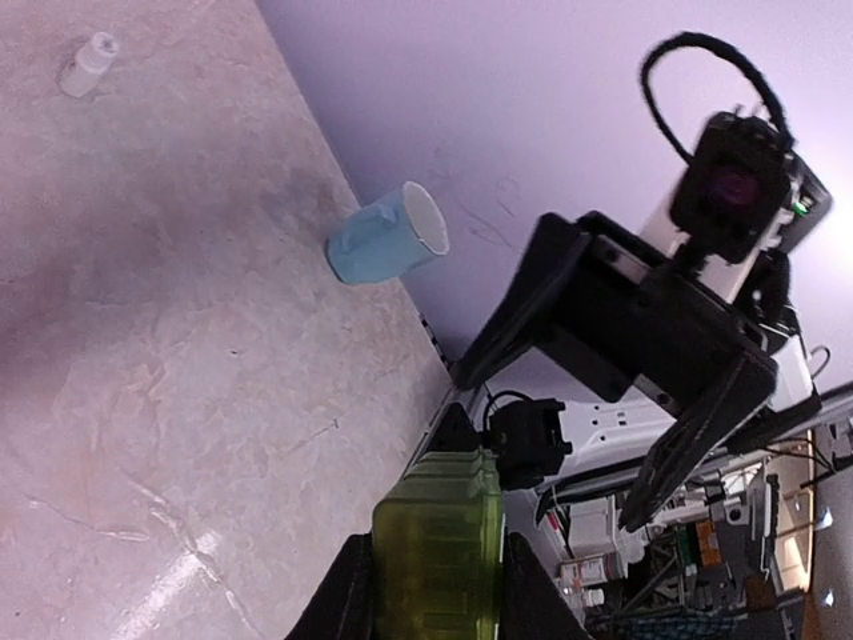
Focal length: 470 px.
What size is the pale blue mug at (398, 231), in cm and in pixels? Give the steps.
Real span ~ 12.7 cm
Edges: (331, 265), (439, 211)
Span in the image = sqrt((439 - 331)**2 + (265 - 211)**2) = 121 px
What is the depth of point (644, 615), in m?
2.684
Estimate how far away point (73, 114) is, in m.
0.257
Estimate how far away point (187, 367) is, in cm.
29.8
